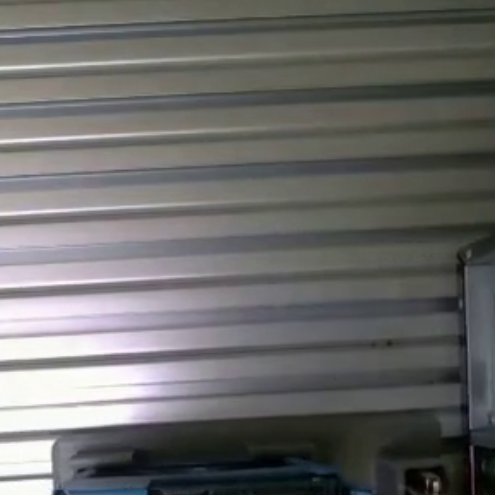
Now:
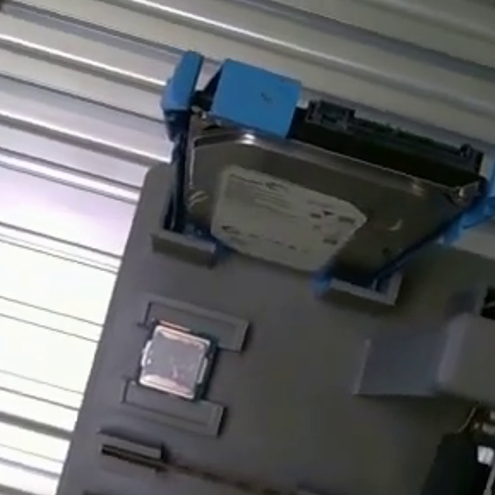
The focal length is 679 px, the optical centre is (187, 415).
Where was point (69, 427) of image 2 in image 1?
out of view
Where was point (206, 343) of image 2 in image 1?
out of view
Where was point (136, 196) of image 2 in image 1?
[48, 469]
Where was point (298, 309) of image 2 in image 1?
out of view
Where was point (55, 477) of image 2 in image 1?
out of view
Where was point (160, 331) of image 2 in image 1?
out of view
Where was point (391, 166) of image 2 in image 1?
out of view
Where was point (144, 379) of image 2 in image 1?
out of view
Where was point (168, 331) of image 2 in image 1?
out of view
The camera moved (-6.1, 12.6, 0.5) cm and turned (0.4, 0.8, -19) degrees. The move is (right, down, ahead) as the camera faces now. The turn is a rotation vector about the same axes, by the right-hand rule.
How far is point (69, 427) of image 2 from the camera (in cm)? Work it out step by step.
Same point in image 1: out of view, so can't triangulate
Depth by eye: about 37.7 cm
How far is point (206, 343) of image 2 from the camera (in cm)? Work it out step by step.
Same point in image 1: out of view, so can't triangulate
Depth by eye: about 35.8 cm
